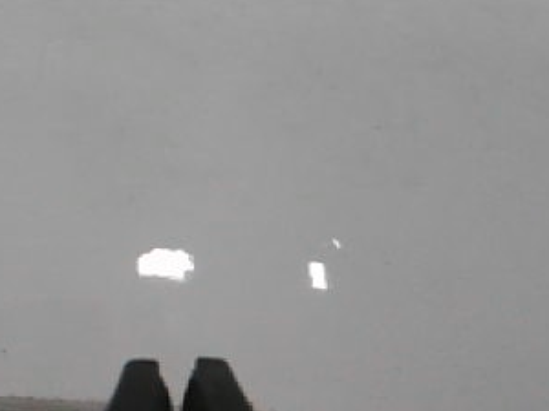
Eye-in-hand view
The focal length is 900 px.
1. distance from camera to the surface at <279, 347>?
17cm
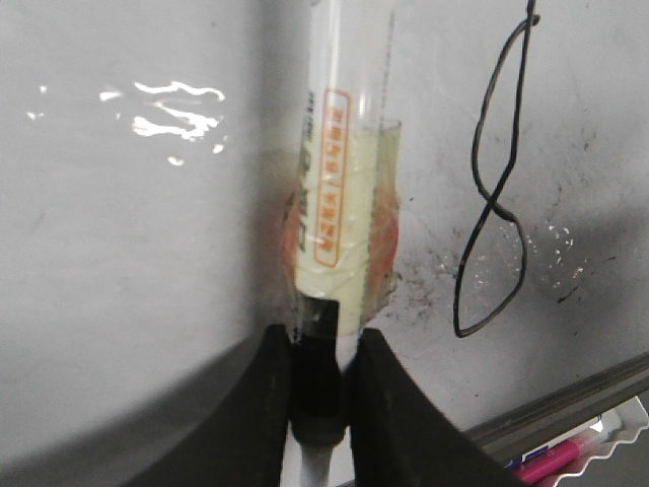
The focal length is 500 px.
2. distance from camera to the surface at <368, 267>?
10cm
